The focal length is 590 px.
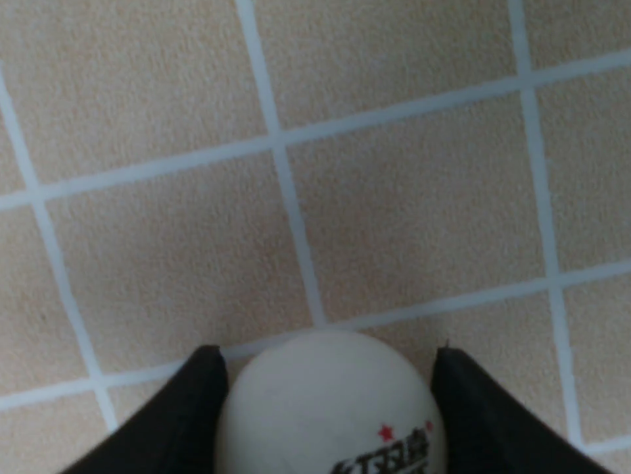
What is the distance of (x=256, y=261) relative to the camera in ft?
0.382

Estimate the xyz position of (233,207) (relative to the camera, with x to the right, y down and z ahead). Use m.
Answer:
(-0.016, -0.006, 0.114)

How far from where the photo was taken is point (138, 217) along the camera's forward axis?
0.114 metres

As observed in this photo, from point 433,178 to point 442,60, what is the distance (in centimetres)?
2.1

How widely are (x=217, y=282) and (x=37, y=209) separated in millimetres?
37

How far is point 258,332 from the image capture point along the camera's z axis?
0.392 feet

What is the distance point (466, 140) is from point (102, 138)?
68mm

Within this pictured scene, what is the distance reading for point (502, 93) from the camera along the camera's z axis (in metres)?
0.110

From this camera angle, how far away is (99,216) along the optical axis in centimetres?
11.4

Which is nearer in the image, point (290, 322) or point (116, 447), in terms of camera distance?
point (116, 447)

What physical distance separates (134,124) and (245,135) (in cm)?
2.1

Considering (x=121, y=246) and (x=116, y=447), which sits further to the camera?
(x=121, y=246)

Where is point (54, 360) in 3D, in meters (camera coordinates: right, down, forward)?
(-0.053, 0.025, 0.120)

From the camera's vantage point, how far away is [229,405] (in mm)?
100

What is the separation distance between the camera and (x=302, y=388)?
0.304 feet

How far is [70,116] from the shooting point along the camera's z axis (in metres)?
0.110

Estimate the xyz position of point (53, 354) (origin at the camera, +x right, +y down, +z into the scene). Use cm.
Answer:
(-5.3, 2.4, 12.0)

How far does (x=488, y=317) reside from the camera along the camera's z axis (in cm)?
11.9

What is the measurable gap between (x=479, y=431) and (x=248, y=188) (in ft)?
0.193

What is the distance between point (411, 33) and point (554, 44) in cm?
2.6
